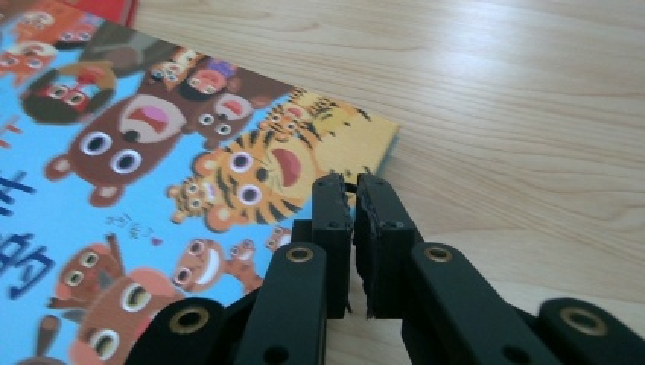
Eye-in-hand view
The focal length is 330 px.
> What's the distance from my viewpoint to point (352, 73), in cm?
18.1cm.
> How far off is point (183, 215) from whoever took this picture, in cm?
11.8cm.
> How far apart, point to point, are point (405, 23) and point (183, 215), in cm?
17.0cm.
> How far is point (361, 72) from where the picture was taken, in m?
0.182m.
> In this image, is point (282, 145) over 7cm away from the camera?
Yes.
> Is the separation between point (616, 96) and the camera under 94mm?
No.
